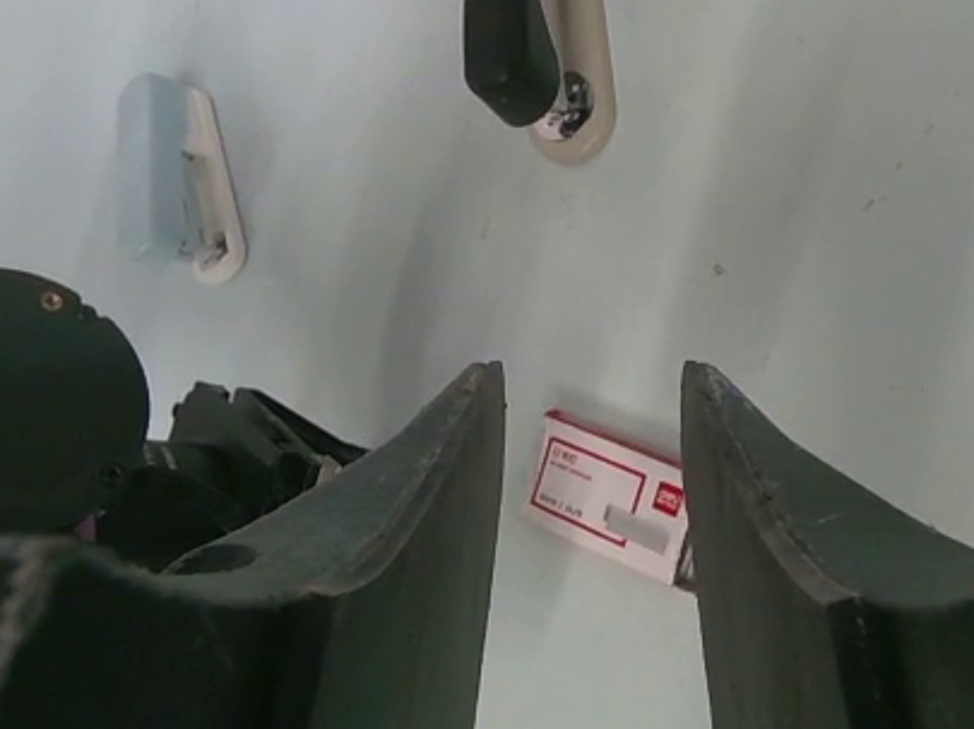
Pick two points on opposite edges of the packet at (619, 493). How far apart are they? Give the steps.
True size ≈ 4.0 cm
Opposite edges: (593, 552), (641, 447)
Size in the image = √((641 − 593)² + (552 − 447)²) = 115 px
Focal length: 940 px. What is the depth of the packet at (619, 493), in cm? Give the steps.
Depth = focal length × true size / size in the image = 940 × 4.0 / 115 = 32.7 cm
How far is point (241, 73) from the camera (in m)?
0.463
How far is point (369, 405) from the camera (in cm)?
39.4
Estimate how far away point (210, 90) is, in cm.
47.3
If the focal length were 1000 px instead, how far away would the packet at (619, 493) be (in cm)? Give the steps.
Depth = focal length × true size / size in the image = 1000 × 4.0 / 115 = 34.8 cm
